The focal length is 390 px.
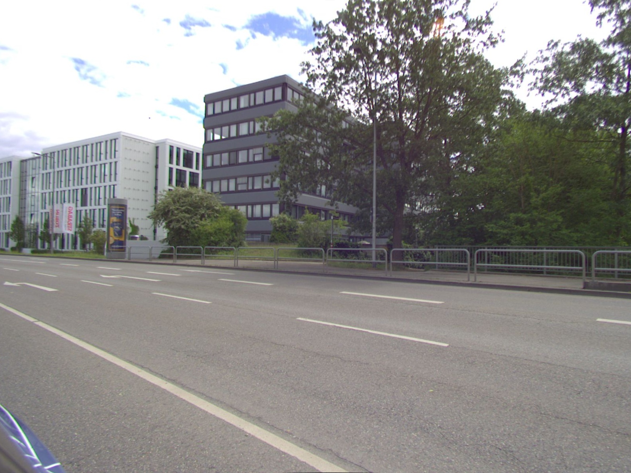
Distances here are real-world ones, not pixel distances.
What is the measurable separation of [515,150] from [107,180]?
60.6m

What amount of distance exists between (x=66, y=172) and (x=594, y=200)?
78071 mm

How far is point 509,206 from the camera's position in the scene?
17.8m

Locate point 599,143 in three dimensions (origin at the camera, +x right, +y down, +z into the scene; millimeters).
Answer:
(14427, -4616, 19386)

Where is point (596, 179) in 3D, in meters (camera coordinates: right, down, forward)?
(14.69, -2.91, 19.94)

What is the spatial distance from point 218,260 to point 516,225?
18.7 m

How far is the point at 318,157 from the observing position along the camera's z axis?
20241 mm

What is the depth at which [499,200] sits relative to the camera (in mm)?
18793

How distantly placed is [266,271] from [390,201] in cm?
989

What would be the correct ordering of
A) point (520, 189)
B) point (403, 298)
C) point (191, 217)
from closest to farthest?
point (403, 298) → point (520, 189) → point (191, 217)

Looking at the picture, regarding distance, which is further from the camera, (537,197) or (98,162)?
(98,162)

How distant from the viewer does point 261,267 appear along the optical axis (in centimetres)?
2107

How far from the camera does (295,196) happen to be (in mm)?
21688

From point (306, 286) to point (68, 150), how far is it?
7326cm

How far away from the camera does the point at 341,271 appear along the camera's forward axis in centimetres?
1799

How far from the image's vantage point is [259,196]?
154ft

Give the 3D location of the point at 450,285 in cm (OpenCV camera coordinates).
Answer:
(425, 150, 1224)

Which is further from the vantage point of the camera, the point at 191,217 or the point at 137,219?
the point at 137,219

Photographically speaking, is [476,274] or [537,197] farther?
[537,197]

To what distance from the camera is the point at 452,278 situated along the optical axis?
44.4 feet

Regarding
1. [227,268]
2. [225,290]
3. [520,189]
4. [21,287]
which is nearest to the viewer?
[225,290]

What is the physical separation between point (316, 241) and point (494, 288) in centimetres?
2036

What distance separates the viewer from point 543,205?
698 inches
